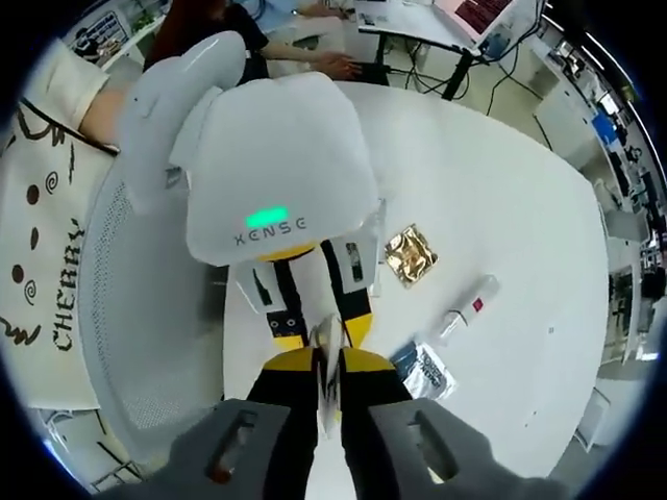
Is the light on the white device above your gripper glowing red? No, it's green.
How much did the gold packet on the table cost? I can't tell from the photo.
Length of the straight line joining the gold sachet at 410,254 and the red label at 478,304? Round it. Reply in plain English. It comes to 12 cm.
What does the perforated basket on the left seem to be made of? It seems to be made of plastic.
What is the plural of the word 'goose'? Geese
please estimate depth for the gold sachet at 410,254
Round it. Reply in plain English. The gold sachet at 410,254 sits about 28 cm away.
